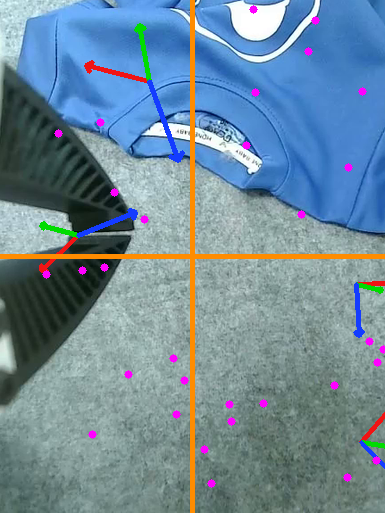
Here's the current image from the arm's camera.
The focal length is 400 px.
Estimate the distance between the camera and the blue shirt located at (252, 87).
~24.7 centimetres.

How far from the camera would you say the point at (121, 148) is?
~26.4 centimetres.

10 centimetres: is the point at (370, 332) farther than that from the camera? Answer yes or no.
Yes.

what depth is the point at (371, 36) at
~23.9 centimetres.

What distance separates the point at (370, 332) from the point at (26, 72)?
~26.8 centimetres.

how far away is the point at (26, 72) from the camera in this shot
~26.5 centimetres.

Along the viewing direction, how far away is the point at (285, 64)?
~24.6 centimetres.

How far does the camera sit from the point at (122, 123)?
~25.5 centimetres.

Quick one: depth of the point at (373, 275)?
~23.5 centimetres.

